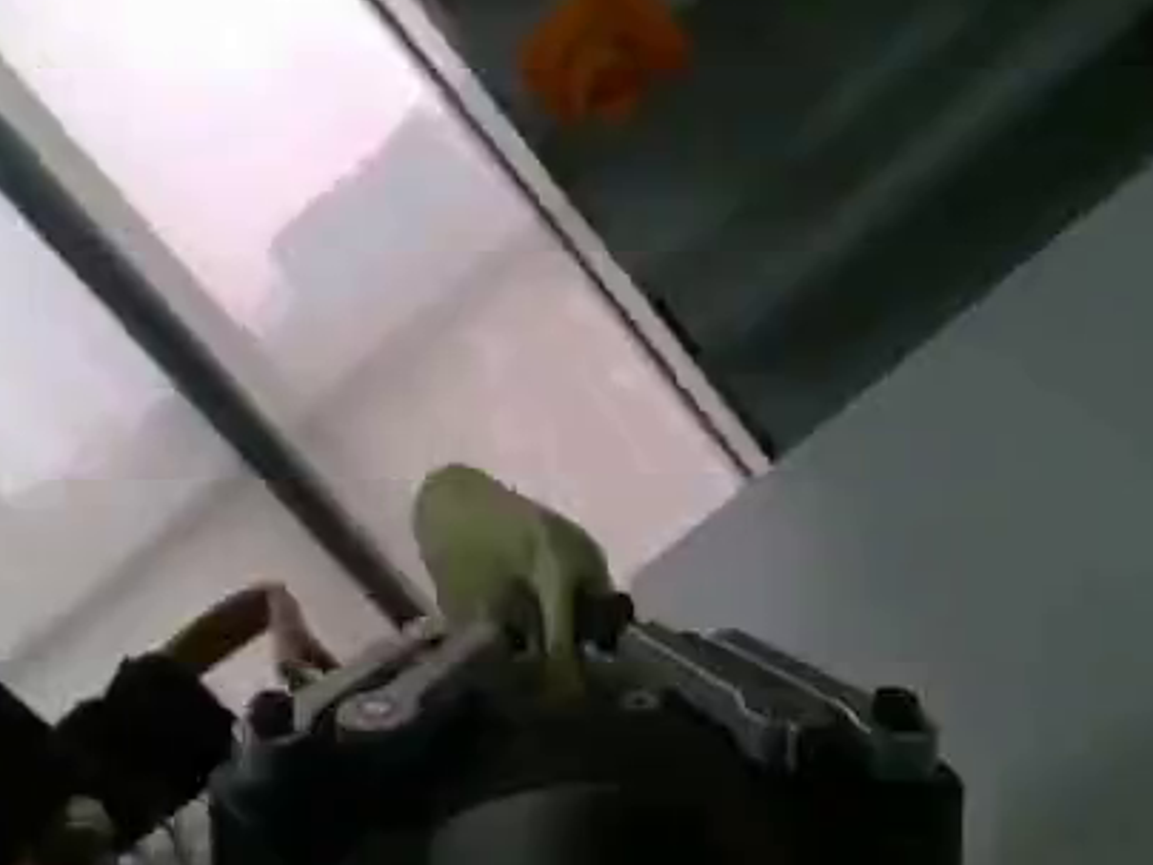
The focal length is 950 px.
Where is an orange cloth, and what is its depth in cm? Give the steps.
Pixel: (612, 41)
Opposite edges: (563, 4), (643, 93)
Apparent span = √((643 − 563)² + (93 − 4)²) = 120 px
True span ≈ 13.8 cm
Depth = focal length × true span ÷ apparent span = 950 × 13.8 ÷ 120 = 109.2 cm
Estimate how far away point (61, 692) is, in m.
1.92
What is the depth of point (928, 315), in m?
1.55
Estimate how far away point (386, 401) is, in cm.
179.7
